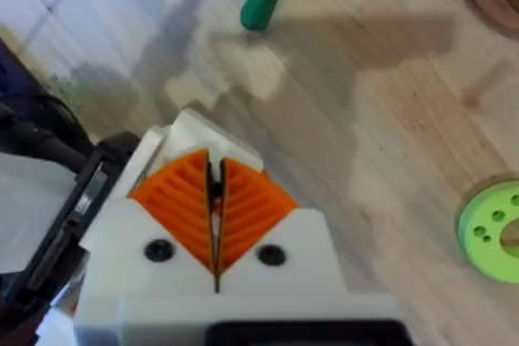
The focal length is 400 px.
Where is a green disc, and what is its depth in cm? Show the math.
Pixel: (516, 200)
Edge pixels: (505, 182), (505, 282)
Size in the image = 282 − 182 = 100 px
Real size ≈ 8.7 cm
Depth = focal length × real size / size in the image = 400 × 8.7 / 100 = 34.8 cm
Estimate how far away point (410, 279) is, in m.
0.377
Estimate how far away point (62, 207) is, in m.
0.193
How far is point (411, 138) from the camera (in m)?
0.347
